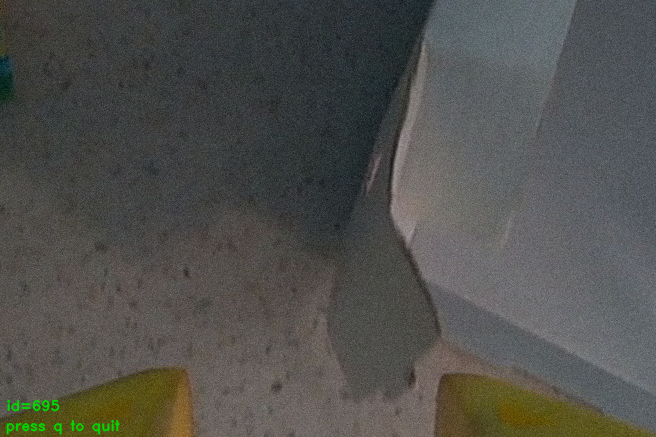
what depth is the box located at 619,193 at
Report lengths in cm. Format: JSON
{"answer_cm": 32.1}
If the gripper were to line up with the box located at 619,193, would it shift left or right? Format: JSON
{"answer": "right"}
